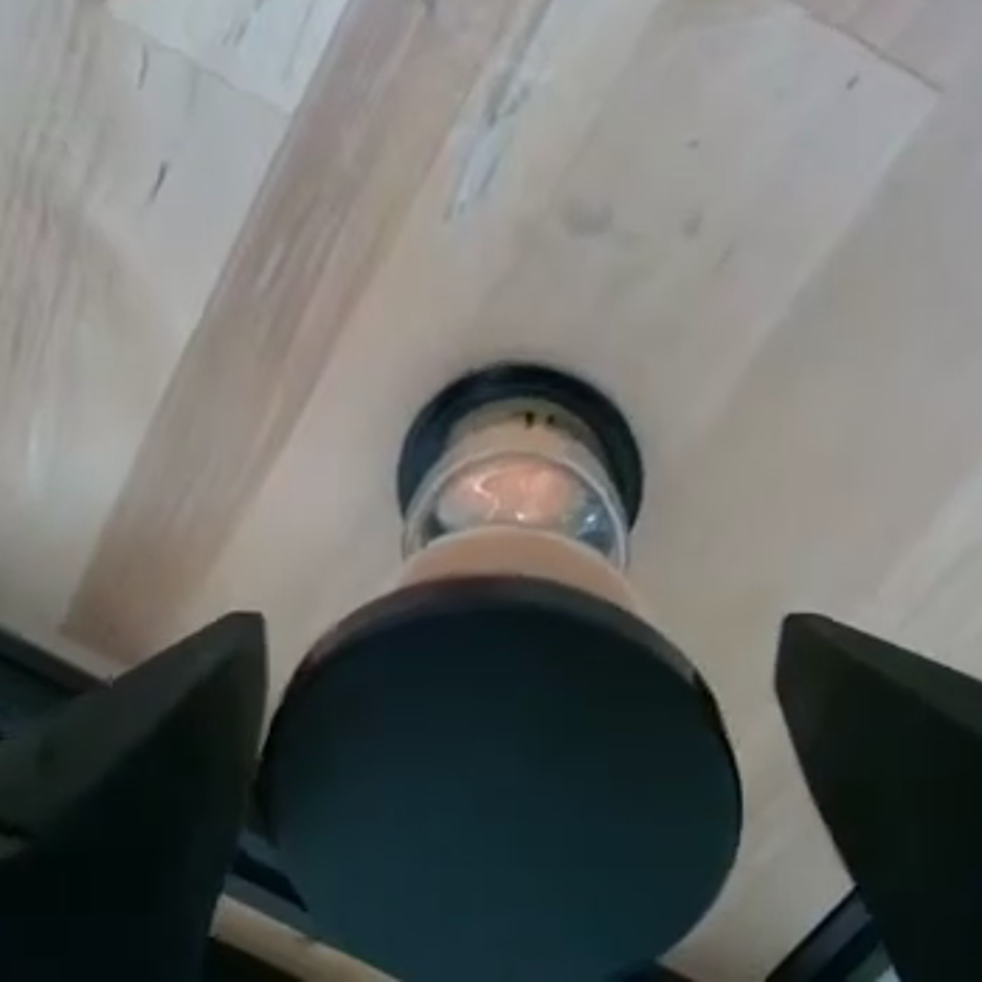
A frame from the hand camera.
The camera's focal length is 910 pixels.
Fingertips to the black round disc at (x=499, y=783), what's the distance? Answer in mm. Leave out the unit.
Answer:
29
